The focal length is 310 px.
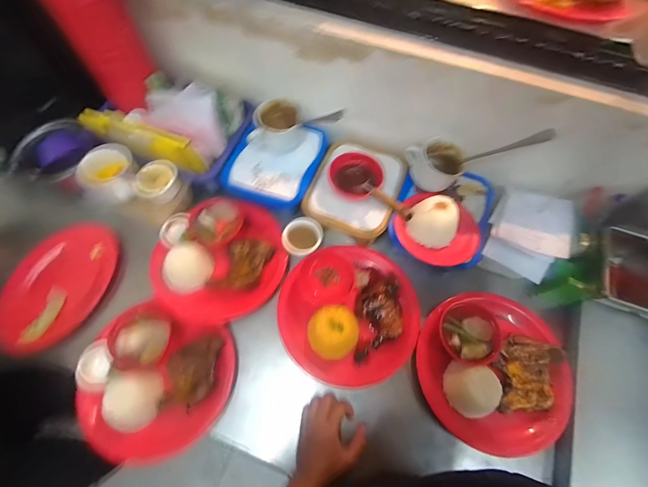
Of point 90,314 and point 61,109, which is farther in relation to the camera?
point 61,109

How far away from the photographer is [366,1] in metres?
0.490

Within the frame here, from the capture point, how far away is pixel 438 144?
1.799 feet

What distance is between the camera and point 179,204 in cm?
62.2

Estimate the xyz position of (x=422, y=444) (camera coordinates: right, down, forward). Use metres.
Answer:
(0.157, 0.321, 0.496)

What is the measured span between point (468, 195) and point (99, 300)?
2.399ft

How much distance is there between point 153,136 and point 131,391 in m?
0.410

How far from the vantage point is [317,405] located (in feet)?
1.629

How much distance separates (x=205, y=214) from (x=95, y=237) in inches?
8.90

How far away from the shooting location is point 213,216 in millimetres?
597

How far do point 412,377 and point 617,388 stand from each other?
0.446 m

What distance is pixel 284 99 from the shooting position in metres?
0.616

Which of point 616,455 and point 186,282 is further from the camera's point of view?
point 616,455

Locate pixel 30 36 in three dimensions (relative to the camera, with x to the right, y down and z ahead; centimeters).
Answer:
(-53.7, -37.9, 56.9)

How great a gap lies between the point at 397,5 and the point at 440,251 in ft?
1.293

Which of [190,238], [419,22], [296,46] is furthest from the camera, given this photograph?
[190,238]

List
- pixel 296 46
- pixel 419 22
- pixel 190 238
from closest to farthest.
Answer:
1. pixel 419 22
2. pixel 296 46
3. pixel 190 238

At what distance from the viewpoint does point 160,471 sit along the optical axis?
1.092 meters

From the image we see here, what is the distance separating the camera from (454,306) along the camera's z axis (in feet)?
1.766

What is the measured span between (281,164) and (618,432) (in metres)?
0.872

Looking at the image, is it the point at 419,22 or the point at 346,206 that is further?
the point at 346,206

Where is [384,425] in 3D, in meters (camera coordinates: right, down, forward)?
(0.100, 0.299, 0.510)

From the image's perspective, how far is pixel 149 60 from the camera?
1.918 feet
